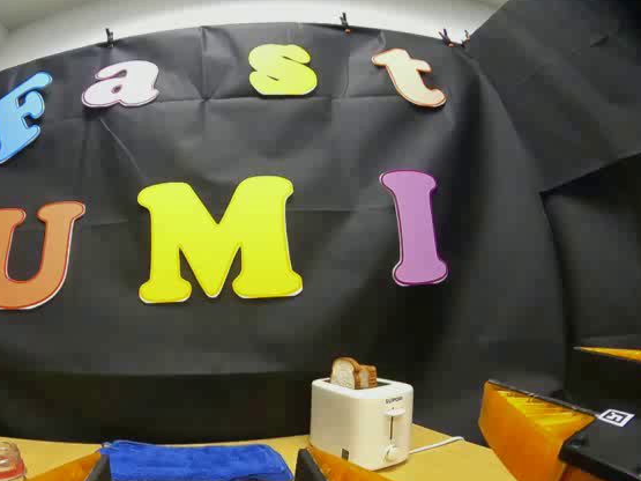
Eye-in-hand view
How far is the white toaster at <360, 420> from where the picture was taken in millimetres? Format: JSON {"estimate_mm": 474}
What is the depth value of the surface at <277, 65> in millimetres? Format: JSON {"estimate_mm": 939}
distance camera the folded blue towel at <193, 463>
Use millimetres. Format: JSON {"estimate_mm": 454}
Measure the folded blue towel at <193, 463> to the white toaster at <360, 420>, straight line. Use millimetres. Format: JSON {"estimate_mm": 278}
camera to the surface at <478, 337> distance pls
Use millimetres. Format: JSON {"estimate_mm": 783}
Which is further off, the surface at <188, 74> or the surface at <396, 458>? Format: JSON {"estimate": "surface at <188, 74>"}
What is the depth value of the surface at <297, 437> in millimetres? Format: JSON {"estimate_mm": 640}
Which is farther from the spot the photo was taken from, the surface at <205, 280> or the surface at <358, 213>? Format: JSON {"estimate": "surface at <358, 213>"}
